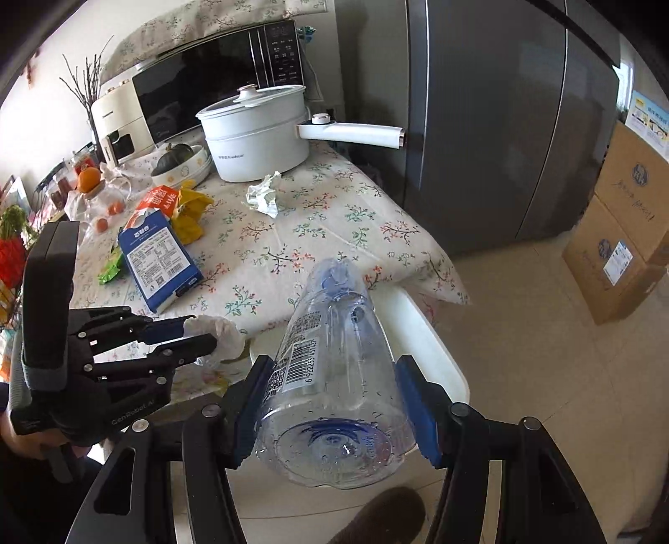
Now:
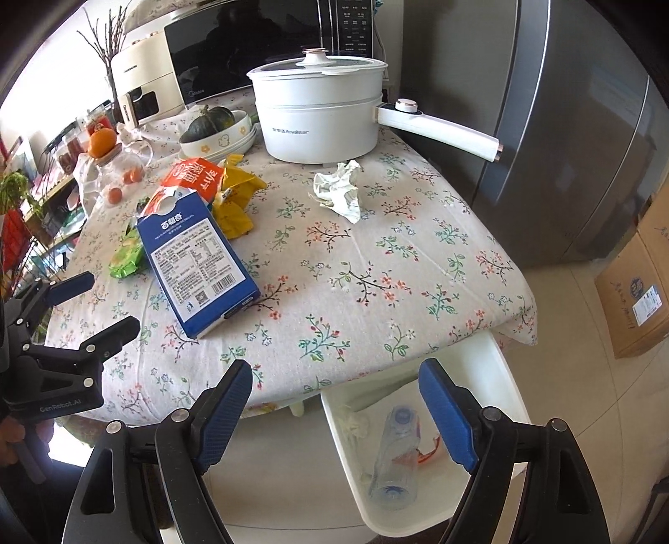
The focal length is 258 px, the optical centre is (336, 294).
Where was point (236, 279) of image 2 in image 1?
[184, 265]
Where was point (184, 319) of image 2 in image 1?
[148, 297]
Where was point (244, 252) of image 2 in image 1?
[195, 251]
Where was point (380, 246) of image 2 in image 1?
[295, 231]
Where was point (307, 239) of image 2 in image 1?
[241, 235]
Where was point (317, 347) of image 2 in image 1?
[237, 306]
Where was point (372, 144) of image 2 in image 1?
[302, 157]
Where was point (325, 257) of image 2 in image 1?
[252, 245]
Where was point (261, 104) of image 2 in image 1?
[208, 138]
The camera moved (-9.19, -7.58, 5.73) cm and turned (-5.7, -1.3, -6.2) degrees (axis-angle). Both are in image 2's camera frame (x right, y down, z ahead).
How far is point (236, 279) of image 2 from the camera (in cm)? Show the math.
Same point in image 1: (184, 265)
Lens distortion: too large to triangulate
Depth by eye ≈ 24.6 cm
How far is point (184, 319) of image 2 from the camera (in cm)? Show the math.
Same point in image 1: (148, 297)
Lens distortion: too large to triangulate
Depth by eye ≈ 22.5 cm
